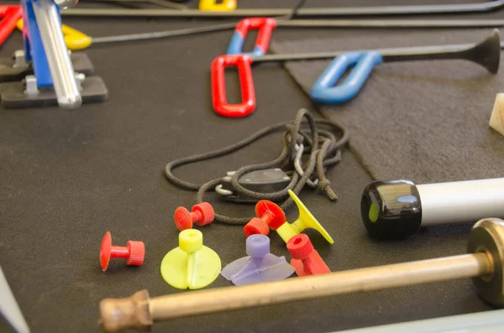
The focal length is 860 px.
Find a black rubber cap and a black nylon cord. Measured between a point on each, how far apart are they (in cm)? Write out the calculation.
Black rubber cap: pixel (391, 209), depth ≈ 48.3 cm
Black nylon cord: pixel (284, 161), depth ≈ 55.8 cm
Difference in the image plane ≈ 6.4 cm
Depth difference = 55.8 − 48.3 = 7.5 cm
Distance = √(difference in the image plane² + depth difference²) = √(6.4² + 7.5²) = 9.9 cm
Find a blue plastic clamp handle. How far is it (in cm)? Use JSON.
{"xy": [350, 82], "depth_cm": 65.4}
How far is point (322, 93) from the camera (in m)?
0.641
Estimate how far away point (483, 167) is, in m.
0.564
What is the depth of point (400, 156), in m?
0.579
